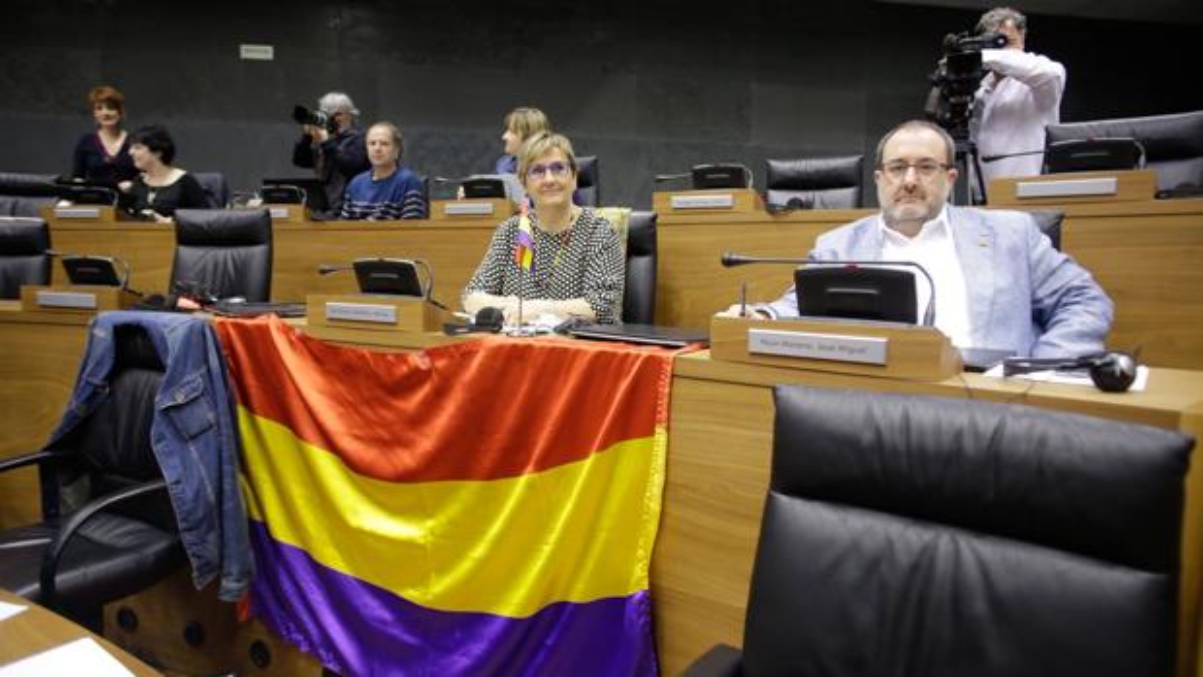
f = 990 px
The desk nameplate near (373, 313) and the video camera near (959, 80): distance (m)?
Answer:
2.55 m
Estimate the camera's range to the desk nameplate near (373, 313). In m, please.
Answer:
2.37 m
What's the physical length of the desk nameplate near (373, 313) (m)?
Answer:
0.33 m
